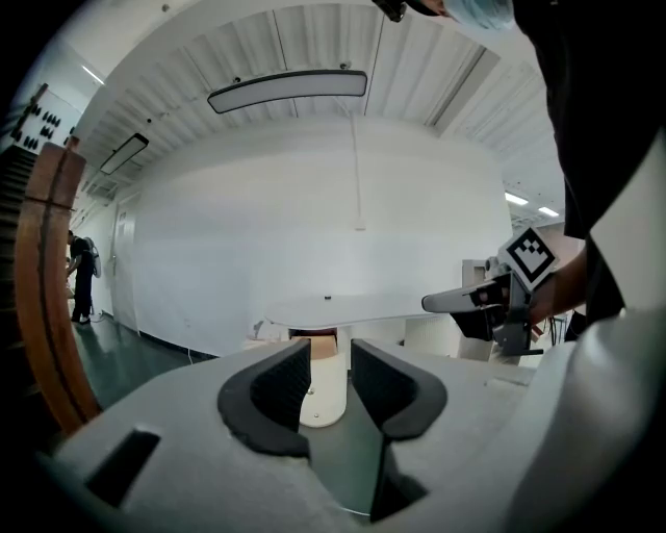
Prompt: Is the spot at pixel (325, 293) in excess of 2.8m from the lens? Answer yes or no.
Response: no

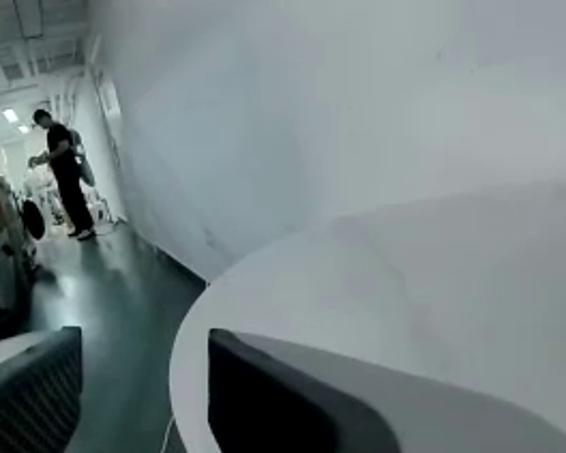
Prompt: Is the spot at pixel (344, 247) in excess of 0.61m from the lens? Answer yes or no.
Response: no

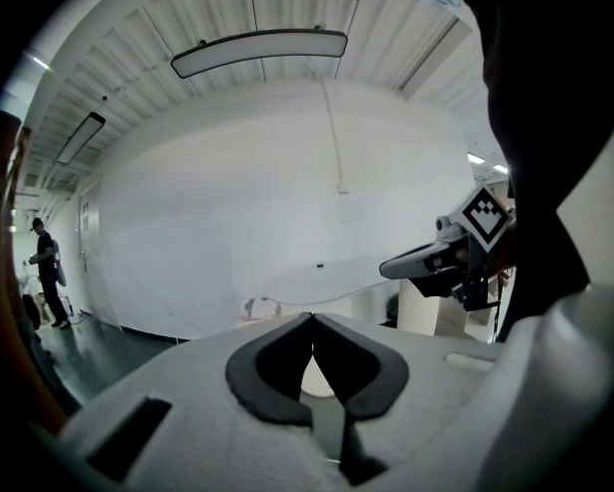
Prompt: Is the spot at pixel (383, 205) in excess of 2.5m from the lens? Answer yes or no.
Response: no

